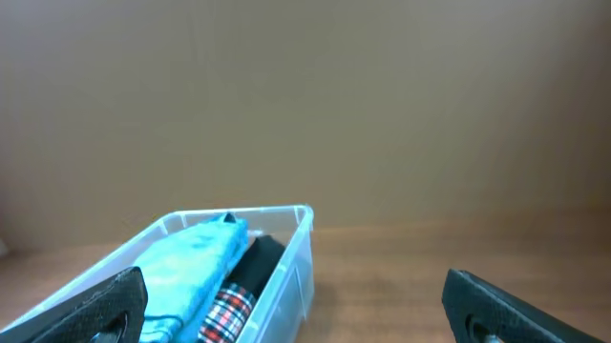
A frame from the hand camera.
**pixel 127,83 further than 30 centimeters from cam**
Yes

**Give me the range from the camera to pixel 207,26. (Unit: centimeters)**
Maybe 54.2 centimeters.

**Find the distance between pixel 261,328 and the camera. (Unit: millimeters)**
The camera is 260 millimeters from pixel 261,328.

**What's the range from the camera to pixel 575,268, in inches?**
About 16.7 inches.

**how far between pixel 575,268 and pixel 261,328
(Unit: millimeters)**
Estimated: 444 millimeters.

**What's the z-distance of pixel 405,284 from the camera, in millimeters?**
Its depth is about 456 millimeters.

